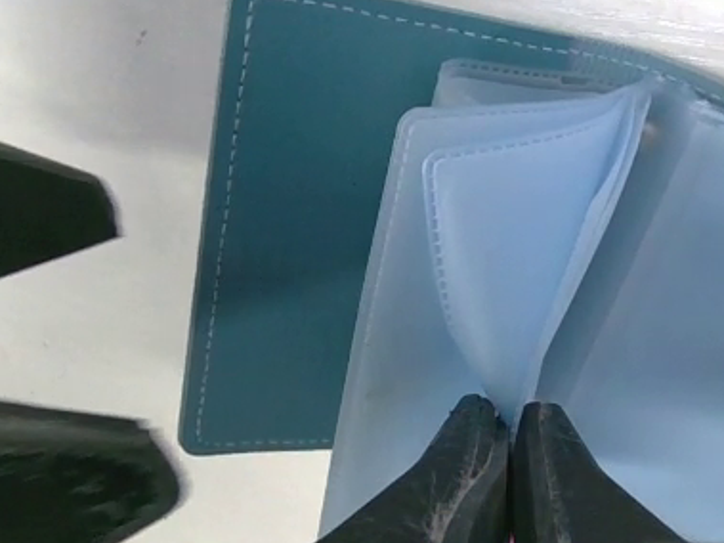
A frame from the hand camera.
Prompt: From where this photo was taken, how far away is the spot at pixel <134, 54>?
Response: 23.4 centimetres from the camera.

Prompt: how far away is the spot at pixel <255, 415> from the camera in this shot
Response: 17.6 centimetres or so.

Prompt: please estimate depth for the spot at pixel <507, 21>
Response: About 17.7 centimetres from the camera.

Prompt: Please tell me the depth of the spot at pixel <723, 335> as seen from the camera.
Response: 16.3 centimetres, roughly.

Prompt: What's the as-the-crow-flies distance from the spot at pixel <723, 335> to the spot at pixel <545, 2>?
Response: approx 8.0 centimetres

